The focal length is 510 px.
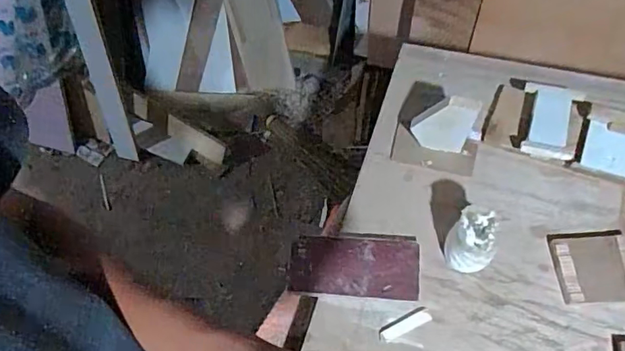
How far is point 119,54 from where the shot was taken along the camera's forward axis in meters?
2.00

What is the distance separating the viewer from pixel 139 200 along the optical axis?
5.913 ft

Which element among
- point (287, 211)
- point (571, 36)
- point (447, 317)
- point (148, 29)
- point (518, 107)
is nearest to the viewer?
point (447, 317)

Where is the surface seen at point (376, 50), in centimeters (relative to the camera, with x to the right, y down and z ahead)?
(21.2, -42.8, 176.1)

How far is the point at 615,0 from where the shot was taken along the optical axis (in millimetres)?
1248

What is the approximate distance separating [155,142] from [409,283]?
127.1 cm

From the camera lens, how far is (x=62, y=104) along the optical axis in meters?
1.76

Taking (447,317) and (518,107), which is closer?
(447,317)

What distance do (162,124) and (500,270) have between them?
1.40 metres

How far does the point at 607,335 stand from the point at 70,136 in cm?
172.7

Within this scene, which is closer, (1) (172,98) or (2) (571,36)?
(2) (571,36)

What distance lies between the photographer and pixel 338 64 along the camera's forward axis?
1.87m

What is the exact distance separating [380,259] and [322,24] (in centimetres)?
141.3

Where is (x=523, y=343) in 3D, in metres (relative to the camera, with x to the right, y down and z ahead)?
(0.284, 0.230, 0.712)

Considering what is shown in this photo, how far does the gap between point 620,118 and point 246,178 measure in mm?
1175

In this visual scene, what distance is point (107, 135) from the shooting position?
5.839 feet

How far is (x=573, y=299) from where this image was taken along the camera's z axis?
725mm

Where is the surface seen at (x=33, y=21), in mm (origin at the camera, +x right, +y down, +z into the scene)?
(-924, -509, 1609)

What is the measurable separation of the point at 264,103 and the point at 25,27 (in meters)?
0.84

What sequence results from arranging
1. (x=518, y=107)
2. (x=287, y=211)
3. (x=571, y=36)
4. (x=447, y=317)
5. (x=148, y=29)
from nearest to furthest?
1. (x=447, y=317)
2. (x=518, y=107)
3. (x=571, y=36)
4. (x=287, y=211)
5. (x=148, y=29)

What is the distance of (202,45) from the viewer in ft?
6.12

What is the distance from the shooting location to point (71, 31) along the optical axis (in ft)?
5.18

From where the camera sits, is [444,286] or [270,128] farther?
[270,128]
